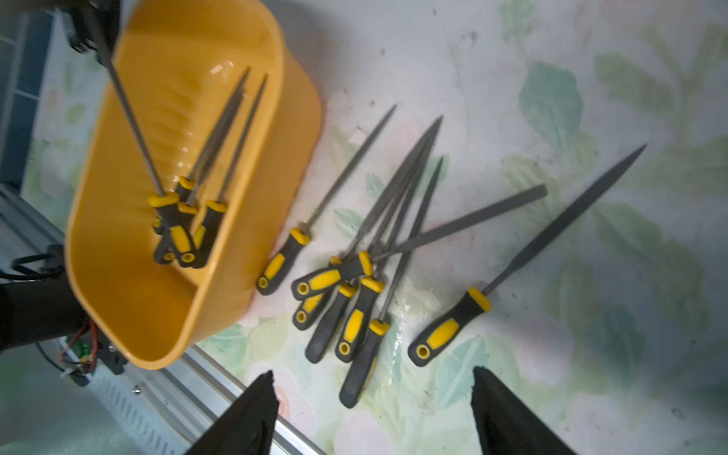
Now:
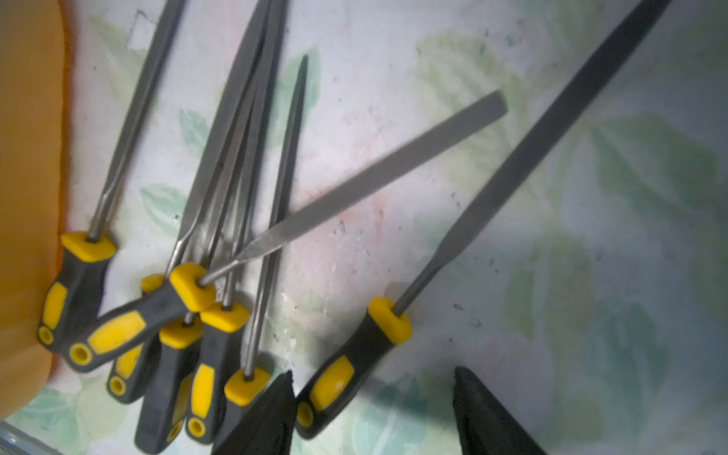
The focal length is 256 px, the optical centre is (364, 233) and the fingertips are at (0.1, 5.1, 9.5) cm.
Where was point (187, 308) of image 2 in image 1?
[363, 272]
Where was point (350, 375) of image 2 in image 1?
[456, 328]
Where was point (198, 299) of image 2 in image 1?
[369, 269]
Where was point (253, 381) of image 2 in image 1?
[384, 325]
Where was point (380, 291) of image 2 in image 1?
[467, 281]
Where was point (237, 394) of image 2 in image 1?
[376, 328]
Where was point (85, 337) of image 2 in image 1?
[307, 280]
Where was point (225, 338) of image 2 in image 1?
[374, 295]
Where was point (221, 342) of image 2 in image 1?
[370, 298]
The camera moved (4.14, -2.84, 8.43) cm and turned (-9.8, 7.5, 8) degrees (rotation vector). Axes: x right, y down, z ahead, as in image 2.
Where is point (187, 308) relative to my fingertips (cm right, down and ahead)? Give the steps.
Match in image 1: (363, 272)
Lens distortion: small
With the camera's turn undone = (363, 272) rotated by (9.8, -7.5, -8) degrees = (332, 230)
Shift in x = 332 - 187 = 145 px
Pixels from centre = 332 - 364 = -32 px
Depth = (focal length * move right - pixels from centre * move ahead) / shift = (256 * 4.14 - (-32) * 8.43) / 145 = (1059.84 - (-269.76)) / 145 = 1329.6 / 145 = 9.2 cm
Right of the camera: about -6.4 cm
Down from the camera: about 2.5 cm
Offset = (right, down, depth) - fingertips = (-6.4, 2.5, 9.2) - (0.1, 5.1, 9.5) = (-6.5, -2.6, -0.3) cm
Is that point where the fingertips would close? no
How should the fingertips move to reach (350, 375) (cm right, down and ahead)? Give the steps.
Match in image 1: (456, 328)
Lens distortion: small
With the camera's turn undone = (456, 328) rotated by (9.8, -7.5, -8) degrees = (425, 268)
Shift in y = 268 - 375 = -107 px
Pixels from centre = 268 - 233 = 35 px
Depth = (focal length * move down - pixels from centre * move ahead) / shift = (256 * (-2.84) - 35 * 8.43) / (-107) = (-727.04 - 295.05) / (-107) = -1022.09 / (-107) = 9.6 cm
Right of the camera: about -0.5 cm
Down from the camera: about 4.9 cm
Offset = (right, down, depth) - fingertips = (-0.5, 4.9, 9.6) - (0.1, 5.1, 9.5) = (-0.6, -0.2, 0.1) cm
Is that point where the fingertips would close? yes
